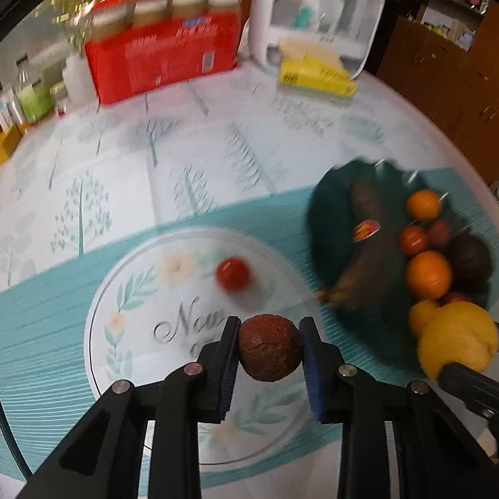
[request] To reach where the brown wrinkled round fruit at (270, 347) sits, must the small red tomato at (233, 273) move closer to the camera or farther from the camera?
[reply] Closer.
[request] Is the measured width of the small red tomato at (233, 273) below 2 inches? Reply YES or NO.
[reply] YES.
